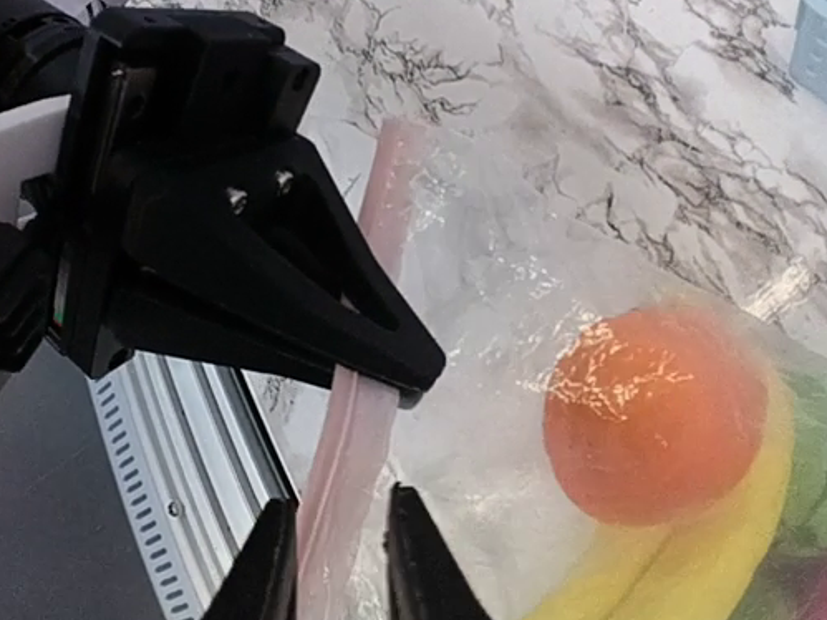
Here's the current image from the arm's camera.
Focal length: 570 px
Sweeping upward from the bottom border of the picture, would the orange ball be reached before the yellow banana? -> no
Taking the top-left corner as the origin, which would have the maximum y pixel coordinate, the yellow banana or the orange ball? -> the yellow banana
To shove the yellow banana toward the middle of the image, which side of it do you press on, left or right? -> right
